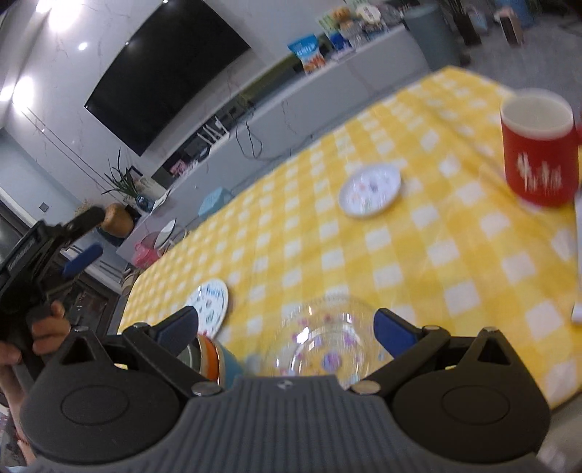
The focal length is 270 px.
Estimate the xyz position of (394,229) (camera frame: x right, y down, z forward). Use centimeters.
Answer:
(12.9, -1.8, 31.0)

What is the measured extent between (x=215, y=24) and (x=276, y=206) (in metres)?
1.562

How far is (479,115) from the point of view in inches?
12.13

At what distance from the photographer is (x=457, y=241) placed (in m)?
0.244

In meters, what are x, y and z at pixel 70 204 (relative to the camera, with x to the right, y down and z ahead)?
(-2.357, -0.439, 2.251)

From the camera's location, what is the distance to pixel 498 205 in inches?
8.86

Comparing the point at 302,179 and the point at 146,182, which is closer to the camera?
the point at 302,179

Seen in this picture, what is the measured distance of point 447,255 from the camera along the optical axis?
0.803 feet

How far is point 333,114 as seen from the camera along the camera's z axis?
1.591m

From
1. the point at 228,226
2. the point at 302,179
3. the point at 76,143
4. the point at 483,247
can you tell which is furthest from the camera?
the point at 76,143

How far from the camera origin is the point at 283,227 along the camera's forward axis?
0.465m

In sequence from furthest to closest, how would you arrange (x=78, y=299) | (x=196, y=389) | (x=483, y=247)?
1. (x=78, y=299)
2. (x=483, y=247)
3. (x=196, y=389)

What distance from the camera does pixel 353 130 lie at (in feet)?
1.698

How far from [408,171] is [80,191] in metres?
3.006

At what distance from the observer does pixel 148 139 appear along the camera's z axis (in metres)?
1.815

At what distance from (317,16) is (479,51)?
1068mm

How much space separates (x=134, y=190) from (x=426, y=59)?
2.460m

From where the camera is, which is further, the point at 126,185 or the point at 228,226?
the point at 126,185

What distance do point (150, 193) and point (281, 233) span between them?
2.145 metres

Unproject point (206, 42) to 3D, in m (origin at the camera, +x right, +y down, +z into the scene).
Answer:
(-0.517, -1.299, 1.337)

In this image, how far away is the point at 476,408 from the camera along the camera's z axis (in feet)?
0.138

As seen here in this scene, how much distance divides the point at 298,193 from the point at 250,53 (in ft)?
5.155

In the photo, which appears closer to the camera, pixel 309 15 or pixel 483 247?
pixel 483 247
